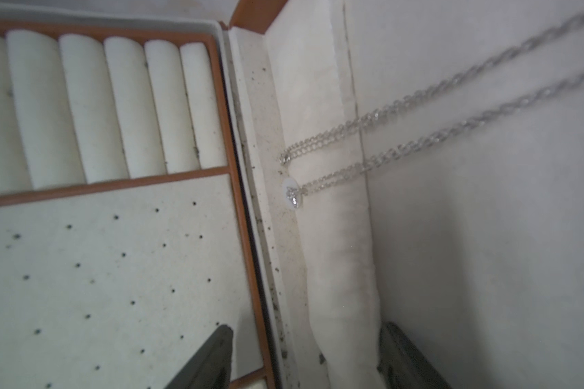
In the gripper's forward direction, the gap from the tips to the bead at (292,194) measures 4.2 cm.
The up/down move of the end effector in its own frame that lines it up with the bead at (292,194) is 3.7 cm up.
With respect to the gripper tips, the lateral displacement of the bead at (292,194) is 0.8 cm left.
